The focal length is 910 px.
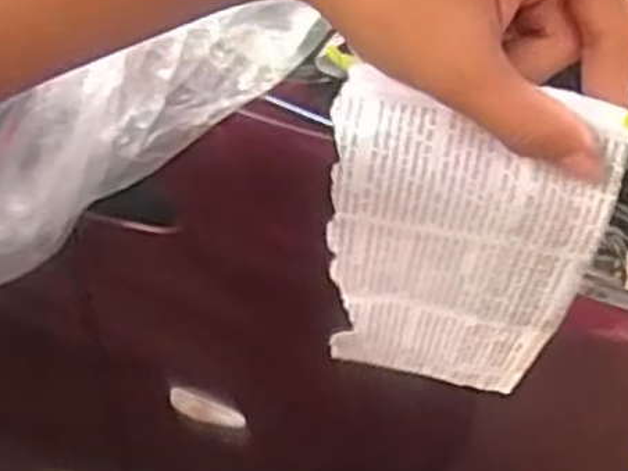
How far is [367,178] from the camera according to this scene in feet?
1.069

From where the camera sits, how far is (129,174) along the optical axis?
0.839m

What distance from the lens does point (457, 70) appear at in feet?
0.934

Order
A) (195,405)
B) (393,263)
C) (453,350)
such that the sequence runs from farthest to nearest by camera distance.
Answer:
(195,405), (453,350), (393,263)

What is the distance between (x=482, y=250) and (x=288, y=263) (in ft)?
2.713

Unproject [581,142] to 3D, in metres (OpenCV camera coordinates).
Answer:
(0.089, -0.031, 0.296)

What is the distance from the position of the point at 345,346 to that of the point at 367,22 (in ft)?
0.679

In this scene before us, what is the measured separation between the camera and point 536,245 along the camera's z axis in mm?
340

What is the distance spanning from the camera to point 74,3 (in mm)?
330

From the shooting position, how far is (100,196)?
0.857m

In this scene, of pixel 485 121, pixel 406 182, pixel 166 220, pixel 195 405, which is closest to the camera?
pixel 485 121

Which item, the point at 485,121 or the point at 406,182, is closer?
the point at 485,121

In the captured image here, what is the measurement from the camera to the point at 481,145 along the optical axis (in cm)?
31.4

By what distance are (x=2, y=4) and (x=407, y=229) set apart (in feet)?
0.520

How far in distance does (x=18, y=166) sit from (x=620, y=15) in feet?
2.046

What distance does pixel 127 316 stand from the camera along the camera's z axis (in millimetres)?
1199

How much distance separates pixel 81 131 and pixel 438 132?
54.7cm

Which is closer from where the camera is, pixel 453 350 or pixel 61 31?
pixel 61 31

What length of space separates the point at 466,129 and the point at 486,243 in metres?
0.054

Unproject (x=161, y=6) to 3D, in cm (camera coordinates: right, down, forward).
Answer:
(-5.1, -7.9, 33.2)

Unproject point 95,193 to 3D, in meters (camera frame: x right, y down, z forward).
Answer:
(-0.189, -0.036, 0.848)

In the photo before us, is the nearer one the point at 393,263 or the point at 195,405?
the point at 393,263

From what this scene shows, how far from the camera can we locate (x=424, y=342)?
0.423 meters
